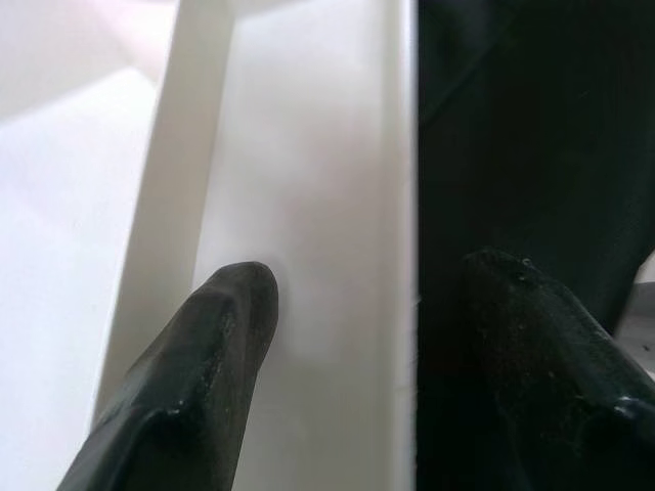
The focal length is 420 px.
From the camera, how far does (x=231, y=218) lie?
0.422ft

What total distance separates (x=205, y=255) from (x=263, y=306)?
0.149ft

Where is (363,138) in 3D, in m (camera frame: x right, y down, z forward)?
(0.010, -0.034, 0.132)

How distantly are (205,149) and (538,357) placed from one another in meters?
0.119

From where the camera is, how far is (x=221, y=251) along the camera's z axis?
12.3 cm

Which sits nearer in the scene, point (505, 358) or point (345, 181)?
point (505, 358)

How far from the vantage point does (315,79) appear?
0.149m

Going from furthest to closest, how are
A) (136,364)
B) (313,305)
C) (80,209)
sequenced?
(80,209) → (313,305) → (136,364)

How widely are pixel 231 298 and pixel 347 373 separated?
40 mm

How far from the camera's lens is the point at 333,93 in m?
0.145

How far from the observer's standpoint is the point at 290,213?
0.412 ft

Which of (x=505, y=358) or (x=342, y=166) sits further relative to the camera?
(x=342, y=166)

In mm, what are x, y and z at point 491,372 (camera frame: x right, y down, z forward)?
(32, 26, 83)

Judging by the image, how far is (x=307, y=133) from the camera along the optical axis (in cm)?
13.8

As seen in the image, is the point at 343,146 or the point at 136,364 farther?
the point at 343,146

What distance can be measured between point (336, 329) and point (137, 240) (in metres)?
0.059

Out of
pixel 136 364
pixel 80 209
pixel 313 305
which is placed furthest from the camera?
pixel 80 209

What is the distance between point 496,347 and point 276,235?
0.224 ft

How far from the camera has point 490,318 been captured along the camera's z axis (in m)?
0.083

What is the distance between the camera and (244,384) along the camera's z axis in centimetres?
7.3

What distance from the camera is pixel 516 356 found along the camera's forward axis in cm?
7.2

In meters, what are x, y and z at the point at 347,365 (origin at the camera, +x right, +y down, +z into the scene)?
(0.004, 0.029, 0.100)
